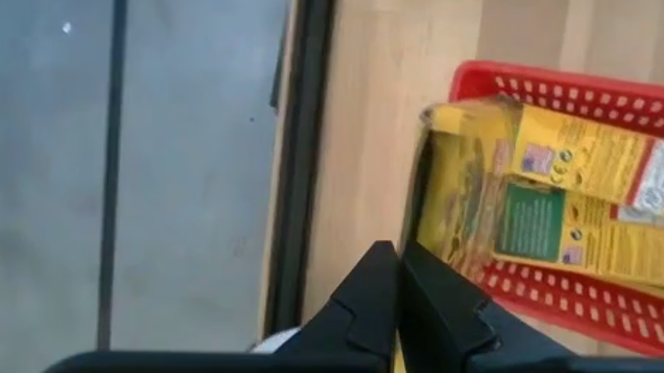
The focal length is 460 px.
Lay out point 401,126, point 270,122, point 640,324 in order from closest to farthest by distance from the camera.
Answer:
1. point 640,324
2. point 401,126
3. point 270,122

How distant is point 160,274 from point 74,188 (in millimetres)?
497

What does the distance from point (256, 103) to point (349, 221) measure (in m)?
1.058

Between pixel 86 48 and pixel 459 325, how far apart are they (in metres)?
1.861

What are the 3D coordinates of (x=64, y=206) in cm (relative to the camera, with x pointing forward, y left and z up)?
(171.4, 98.3, -7.5)

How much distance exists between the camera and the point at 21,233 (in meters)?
1.839

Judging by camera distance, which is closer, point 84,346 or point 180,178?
point 180,178

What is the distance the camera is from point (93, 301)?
1669 millimetres

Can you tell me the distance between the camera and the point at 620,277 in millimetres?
222

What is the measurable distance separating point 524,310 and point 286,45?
0.223 metres

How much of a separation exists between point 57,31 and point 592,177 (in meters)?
1.950

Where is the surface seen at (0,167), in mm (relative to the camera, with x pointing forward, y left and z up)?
(1880, 1333, 78)

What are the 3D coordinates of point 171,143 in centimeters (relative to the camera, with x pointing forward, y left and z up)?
(146.6, 50.6, 13.7)

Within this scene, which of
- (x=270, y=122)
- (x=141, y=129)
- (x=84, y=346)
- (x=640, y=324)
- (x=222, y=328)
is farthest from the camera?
(x=84, y=346)

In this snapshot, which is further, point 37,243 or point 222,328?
point 37,243

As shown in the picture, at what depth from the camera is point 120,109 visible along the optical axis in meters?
1.561

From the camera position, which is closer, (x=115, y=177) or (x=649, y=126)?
(x=649, y=126)

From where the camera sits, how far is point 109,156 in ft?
5.231

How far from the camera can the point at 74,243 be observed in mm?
1699

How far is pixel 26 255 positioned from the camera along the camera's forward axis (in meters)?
1.832

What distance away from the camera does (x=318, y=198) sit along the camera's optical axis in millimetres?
325

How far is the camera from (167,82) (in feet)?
4.799

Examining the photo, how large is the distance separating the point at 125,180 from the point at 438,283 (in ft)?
5.406
